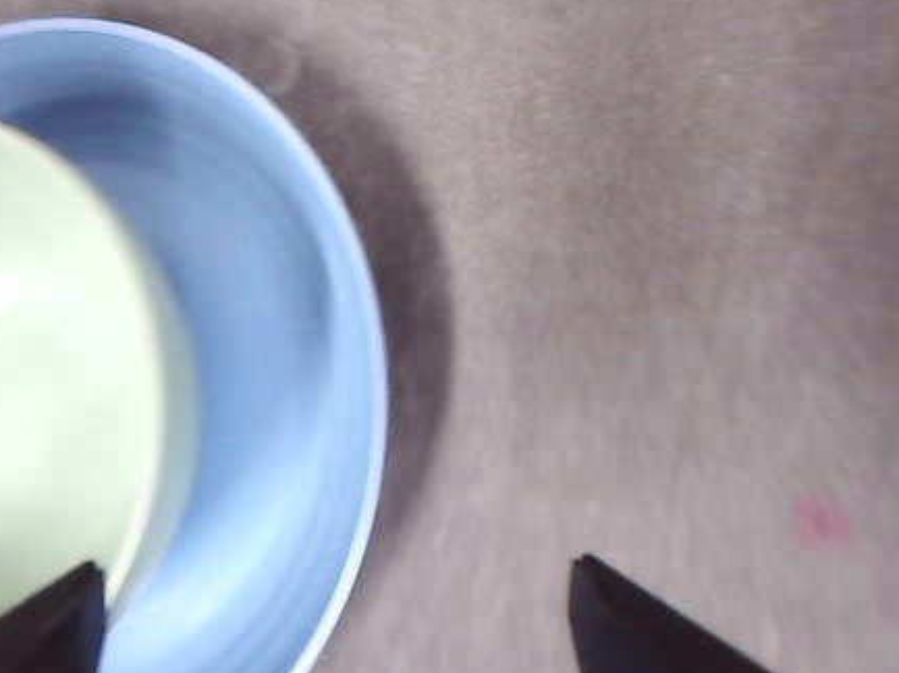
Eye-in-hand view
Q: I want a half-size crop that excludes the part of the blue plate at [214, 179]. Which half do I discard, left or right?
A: left
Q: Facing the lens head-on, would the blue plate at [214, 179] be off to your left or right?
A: right
